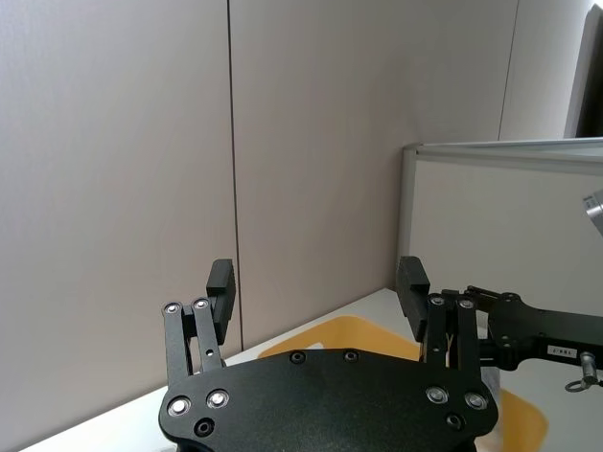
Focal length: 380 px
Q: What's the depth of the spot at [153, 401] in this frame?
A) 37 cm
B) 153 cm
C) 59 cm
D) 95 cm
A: C) 59 cm
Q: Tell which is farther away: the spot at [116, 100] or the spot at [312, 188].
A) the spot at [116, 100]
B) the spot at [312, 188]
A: B) the spot at [312, 188]
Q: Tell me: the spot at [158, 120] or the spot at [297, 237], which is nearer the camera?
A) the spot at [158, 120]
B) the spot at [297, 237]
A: A) the spot at [158, 120]
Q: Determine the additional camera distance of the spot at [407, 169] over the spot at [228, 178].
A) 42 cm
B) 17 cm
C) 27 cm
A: C) 27 cm
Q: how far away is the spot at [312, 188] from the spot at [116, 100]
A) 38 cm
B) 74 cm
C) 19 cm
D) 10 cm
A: A) 38 cm
